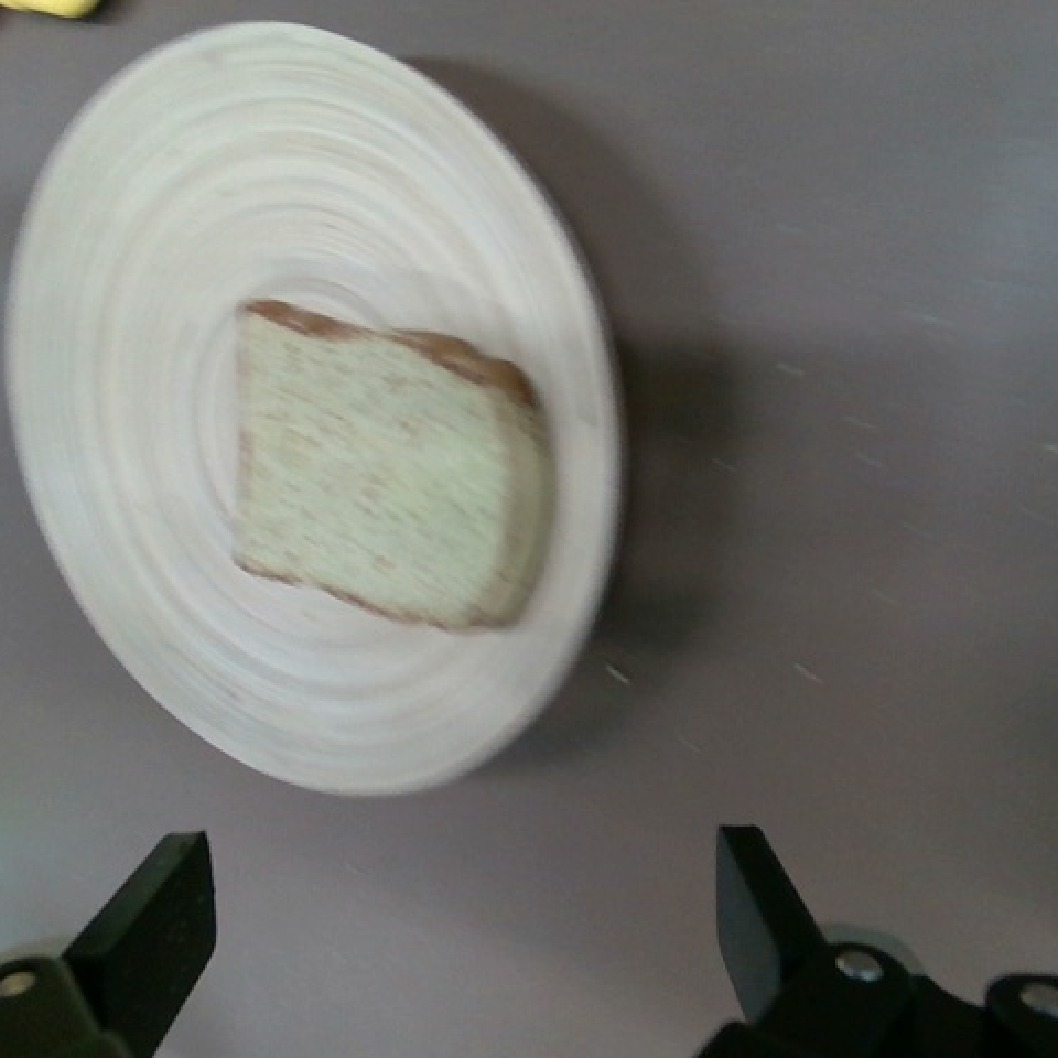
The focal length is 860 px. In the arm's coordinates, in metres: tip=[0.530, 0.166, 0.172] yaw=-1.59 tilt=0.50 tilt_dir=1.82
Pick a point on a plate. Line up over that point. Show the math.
Plate: at (263, 159)
Going straight down, the gripper lands at: (711, 586)
Error right in the picture ≈ -0.176 m
Error up in the picture ≈ 0.161 m
Picture right, in the arm's axes = (cos(yaw), sin(yaw)) = (cos(-1.59), sin(-1.59)) = (-0.019, -1.000)
Picture up, in the arm's axes = (-sin(yaw), cos(yaw)) = (1.000, -0.019)
Move = error right × picture right + error up × picture up = -0.176 × (-0.019, -1.000) + 0.161 × (1.000, -0.019) = (0.164, 0.173) m
Goal = tip + move = (0.530, 0.166) + (0.164, 0.173) = (0.694, 0.339) m
Distance to move = √(0.164² + 0.173²) = 0.238 m
Lined up before moving (within 0.02 m)? 0.238 ≥ 0.02, so no
